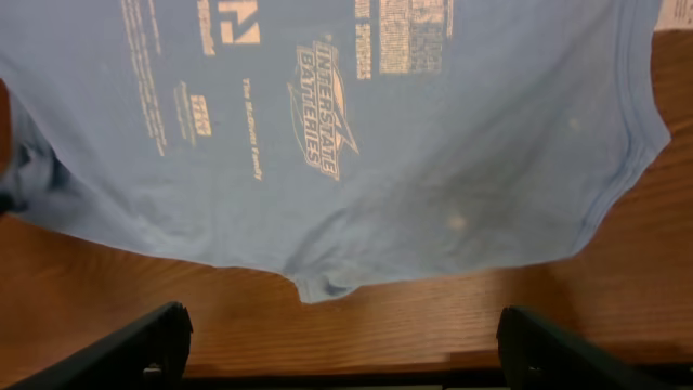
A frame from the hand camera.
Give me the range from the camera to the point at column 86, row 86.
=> 403 mm
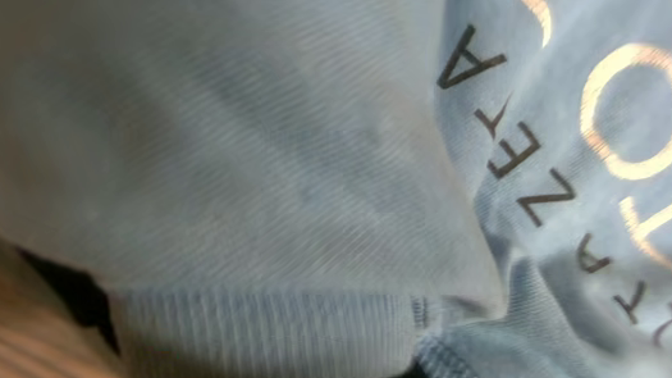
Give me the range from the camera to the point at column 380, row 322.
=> 69 mm
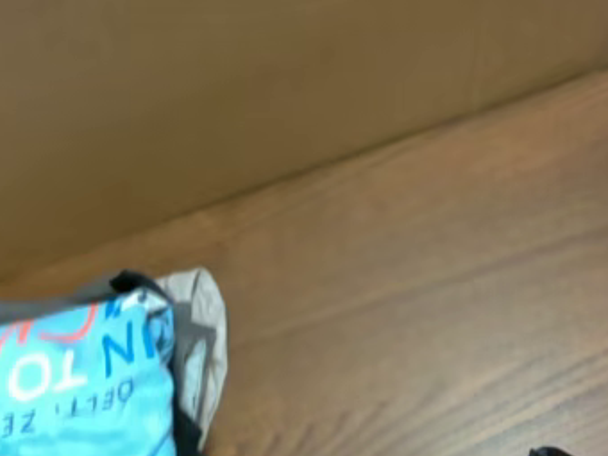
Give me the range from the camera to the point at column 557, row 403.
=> 474 mm
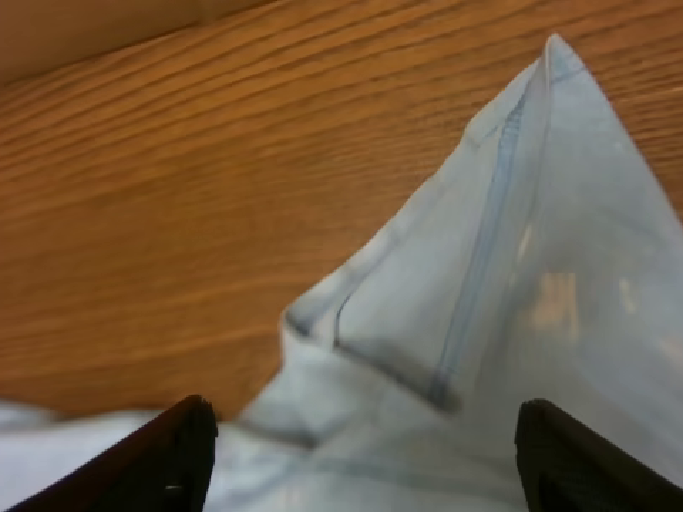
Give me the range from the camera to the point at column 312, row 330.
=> 194 mm
